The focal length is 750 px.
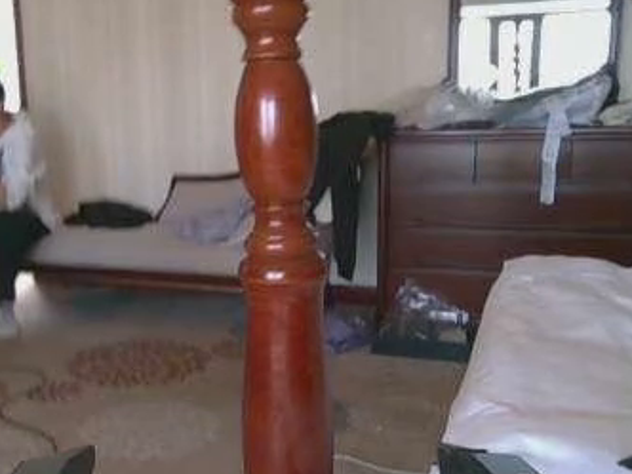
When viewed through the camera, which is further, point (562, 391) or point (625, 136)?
point (625, 136)

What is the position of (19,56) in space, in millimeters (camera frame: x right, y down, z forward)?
(-1701, -1043, 4225)

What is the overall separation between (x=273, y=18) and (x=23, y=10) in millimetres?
3993

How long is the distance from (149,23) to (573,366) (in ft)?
11.296

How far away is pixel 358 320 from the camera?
3255mm

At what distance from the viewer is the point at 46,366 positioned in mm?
2841

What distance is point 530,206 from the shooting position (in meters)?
3.153

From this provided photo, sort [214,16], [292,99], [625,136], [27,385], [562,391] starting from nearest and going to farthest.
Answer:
1. [292,99]
2. [562,391]
3. [27,385]
4. [625,136]
5. [214,16]

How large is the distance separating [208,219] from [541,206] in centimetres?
145.1

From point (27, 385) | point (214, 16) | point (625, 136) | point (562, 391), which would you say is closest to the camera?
point (562, 391)

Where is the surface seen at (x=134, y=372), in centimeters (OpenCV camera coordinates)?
(-70.1, 52.2, 281.8)

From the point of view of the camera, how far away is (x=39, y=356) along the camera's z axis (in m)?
2.969

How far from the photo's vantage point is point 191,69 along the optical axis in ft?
13.004

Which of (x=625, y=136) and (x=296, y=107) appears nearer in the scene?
(x=296, y=107)

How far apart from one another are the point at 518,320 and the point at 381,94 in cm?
254.2

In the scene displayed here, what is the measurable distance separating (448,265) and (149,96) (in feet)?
6.135

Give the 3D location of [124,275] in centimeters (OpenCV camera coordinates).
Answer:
(-88.3, 17.6, 339.5)

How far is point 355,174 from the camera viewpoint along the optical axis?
3.005 meters

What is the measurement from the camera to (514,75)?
3.506 metres

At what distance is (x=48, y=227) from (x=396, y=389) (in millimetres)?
1899

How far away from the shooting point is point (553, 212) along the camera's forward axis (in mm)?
3135

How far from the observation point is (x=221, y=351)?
3076 mm

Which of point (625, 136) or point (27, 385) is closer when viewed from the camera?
point (27, 385)
